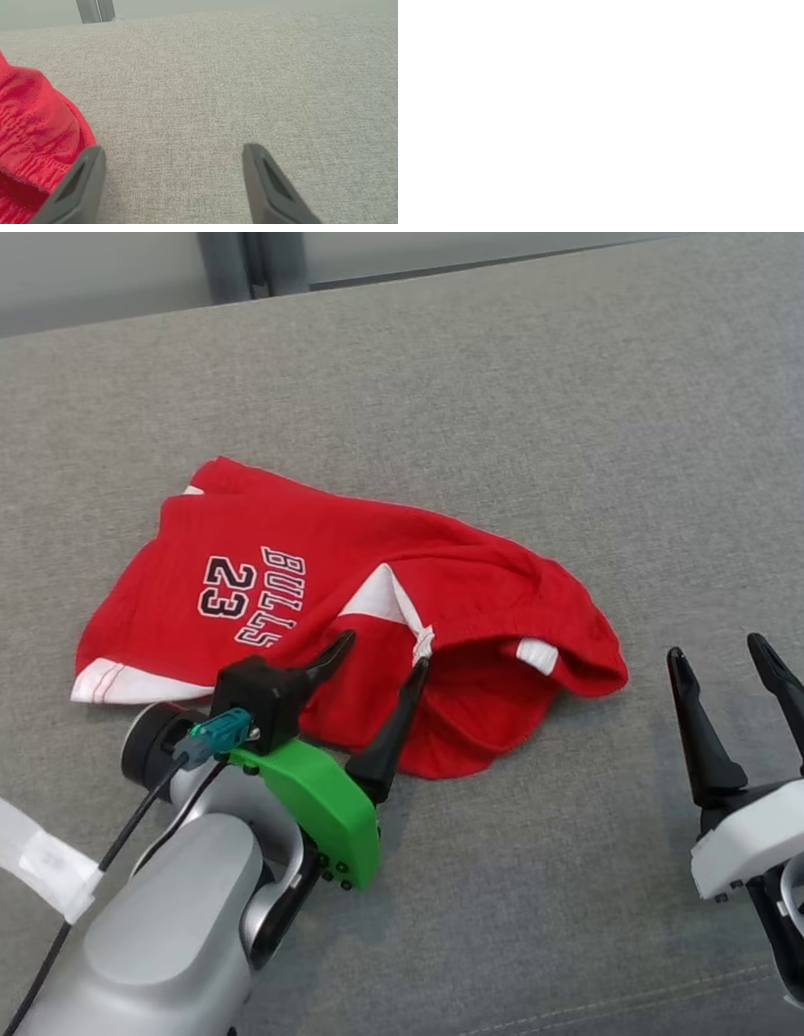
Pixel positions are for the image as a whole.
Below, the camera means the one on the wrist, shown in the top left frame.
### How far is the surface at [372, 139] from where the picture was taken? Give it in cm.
22cm

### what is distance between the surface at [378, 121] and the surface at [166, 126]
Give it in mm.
135mm

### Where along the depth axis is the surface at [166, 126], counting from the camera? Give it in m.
0.23m

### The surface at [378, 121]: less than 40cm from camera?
yes

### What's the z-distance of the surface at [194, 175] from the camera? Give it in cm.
20cm

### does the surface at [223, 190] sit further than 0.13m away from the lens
yes

